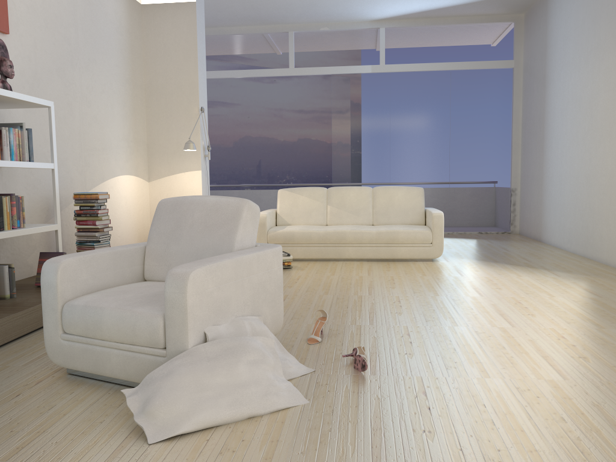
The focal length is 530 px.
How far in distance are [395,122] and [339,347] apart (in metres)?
6.69

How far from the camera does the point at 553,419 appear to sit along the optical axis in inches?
81.4

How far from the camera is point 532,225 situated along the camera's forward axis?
324 inches

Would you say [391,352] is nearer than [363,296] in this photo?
Yes

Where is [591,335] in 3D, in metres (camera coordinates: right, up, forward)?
(1.68, -0.62, 3.16)

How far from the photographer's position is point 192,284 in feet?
7.39

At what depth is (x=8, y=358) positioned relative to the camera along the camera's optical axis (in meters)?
2.88

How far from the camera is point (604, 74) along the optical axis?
574 centimetres

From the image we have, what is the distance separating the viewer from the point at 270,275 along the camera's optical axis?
285 centimetres

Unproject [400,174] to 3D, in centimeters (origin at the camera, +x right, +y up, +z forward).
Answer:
(159, 96, 913)

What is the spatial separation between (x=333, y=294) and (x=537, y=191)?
16.3ft

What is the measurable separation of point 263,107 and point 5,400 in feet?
41.9

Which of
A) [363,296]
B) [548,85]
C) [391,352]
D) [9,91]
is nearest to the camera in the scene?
[391,352]

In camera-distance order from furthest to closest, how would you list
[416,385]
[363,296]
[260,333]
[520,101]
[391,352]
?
[520,101], [363,296], [391,352], [260,333], [416,385]

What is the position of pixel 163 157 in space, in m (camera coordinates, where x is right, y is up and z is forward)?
(-1.87, 0.94, 6.88)

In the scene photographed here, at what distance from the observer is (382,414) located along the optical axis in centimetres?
214

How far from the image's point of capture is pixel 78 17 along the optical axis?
17.2ft

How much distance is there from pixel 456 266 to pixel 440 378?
11.1 ft

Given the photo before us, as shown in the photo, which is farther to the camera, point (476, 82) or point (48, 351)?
point (476, 82)

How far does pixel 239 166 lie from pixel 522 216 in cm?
773

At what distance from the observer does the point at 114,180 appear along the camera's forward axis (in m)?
5.99

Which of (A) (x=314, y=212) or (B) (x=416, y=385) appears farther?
(A) (x=314, y=212)

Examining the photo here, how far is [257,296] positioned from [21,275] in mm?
2658
